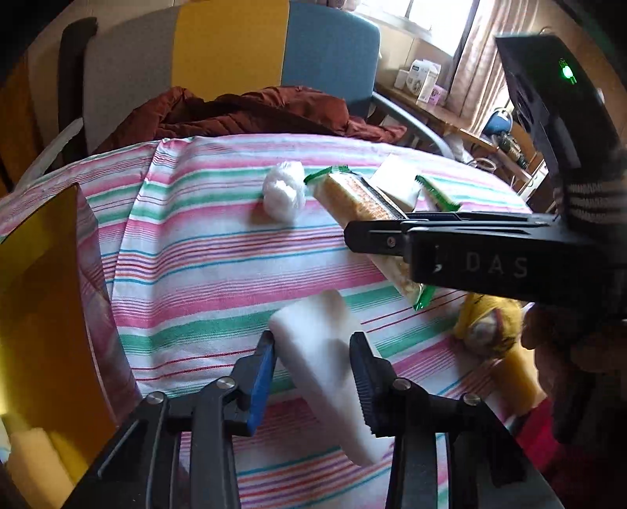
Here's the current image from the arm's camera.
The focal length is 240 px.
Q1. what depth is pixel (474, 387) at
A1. 16.5 centimetres.

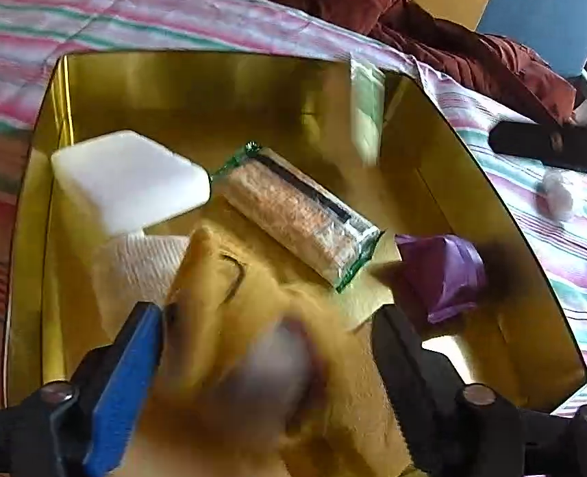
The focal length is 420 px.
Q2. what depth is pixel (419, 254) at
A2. 25.2 centimetres.

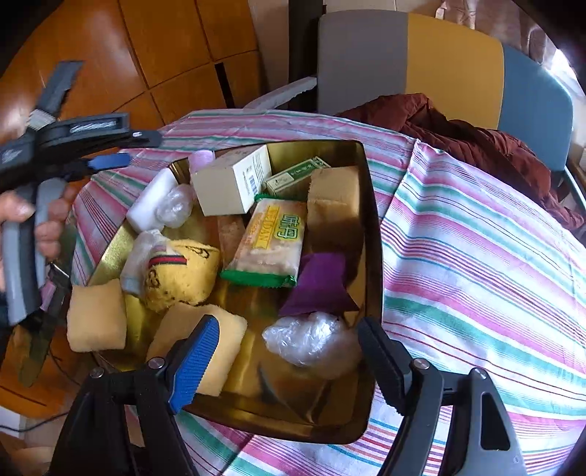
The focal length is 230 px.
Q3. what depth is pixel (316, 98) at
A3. 81.2 centimetres.

